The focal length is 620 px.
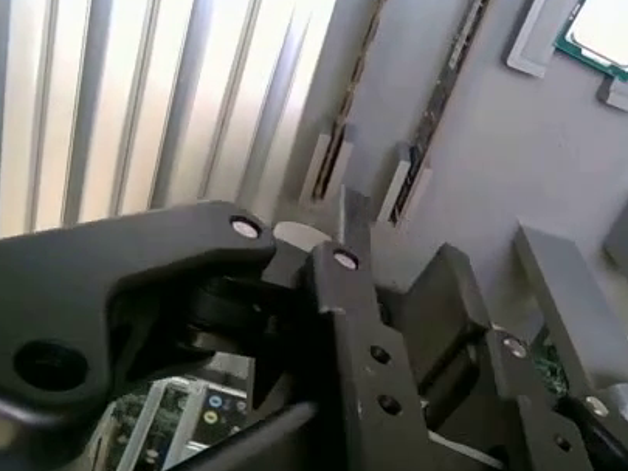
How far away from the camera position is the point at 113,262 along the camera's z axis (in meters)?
0.085

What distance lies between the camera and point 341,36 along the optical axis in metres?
0.263

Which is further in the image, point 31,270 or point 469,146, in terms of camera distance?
point 469,146

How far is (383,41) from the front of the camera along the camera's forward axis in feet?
0.855

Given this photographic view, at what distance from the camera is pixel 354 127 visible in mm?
278

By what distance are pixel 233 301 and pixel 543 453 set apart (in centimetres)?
5.5

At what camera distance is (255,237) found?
0.109 m

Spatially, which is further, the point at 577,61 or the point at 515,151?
the point at 515,151

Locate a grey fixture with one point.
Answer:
[555, 146]

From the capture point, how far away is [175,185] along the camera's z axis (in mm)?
306

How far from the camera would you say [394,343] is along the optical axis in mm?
94

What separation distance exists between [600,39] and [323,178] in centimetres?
12.7

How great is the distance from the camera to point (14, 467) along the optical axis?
6.2cm

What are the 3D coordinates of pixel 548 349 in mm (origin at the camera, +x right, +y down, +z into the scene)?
(121, 59, 305)

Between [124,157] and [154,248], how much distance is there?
8.79 inches

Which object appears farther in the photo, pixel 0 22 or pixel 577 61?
pixel 0 22

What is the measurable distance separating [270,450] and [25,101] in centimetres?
26.6

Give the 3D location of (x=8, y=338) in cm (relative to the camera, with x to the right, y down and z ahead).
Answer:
(-3.2, 1.1, 6.6)

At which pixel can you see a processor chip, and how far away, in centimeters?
(622, 17), 23.6 centimeters
